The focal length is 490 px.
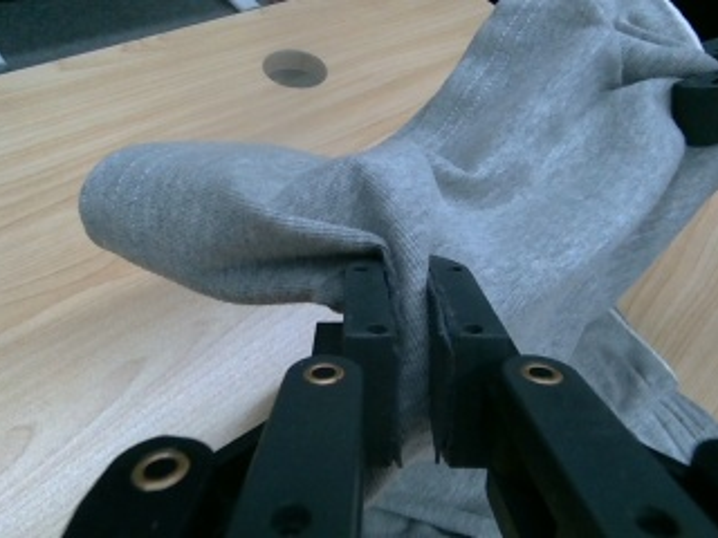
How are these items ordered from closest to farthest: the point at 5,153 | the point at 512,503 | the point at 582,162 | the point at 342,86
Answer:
the point at 512,503 < the point at 582,162 < the point at 5,153 < the point at 342,86

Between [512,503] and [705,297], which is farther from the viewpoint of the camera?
[705,297]

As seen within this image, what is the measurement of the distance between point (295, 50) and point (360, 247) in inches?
13.48

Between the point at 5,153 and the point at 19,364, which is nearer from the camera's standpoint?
the point at 19,364

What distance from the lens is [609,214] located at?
5.31 inches

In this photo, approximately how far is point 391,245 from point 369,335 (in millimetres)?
29

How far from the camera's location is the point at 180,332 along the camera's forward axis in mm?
240

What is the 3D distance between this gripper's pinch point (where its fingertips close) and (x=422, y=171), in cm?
3.4

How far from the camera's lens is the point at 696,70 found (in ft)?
0.545

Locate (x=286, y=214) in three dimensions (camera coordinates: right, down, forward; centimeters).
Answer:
(-1.5, -1.1, 9.9)

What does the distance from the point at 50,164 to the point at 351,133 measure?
7.52 inches

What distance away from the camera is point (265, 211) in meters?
0.098

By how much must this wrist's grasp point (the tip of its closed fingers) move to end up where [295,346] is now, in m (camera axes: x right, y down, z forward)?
(-0.041, 0.032, 0.134)

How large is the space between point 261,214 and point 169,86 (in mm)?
297

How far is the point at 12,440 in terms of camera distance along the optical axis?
0.659ft

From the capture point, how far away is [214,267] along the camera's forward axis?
113mm

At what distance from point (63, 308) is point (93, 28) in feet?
4.965

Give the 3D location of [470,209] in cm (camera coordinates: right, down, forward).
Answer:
(3.1, -1.7, 13.6)

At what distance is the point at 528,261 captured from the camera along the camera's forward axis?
118 mm

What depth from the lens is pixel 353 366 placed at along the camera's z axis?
7.3cm

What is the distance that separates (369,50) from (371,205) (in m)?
0.350

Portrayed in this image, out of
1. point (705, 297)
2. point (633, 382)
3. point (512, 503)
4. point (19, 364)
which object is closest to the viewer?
point (512, 503)

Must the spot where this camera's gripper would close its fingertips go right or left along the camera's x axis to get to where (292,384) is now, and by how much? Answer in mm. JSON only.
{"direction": "left", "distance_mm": 18}

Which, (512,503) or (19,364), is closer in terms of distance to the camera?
(512,503)

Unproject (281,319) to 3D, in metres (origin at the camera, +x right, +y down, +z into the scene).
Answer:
(-0.040, 0.026, 0.254)

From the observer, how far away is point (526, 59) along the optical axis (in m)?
0.173

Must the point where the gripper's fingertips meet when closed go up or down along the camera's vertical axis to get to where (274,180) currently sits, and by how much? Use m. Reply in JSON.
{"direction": "up", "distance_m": 0.027}
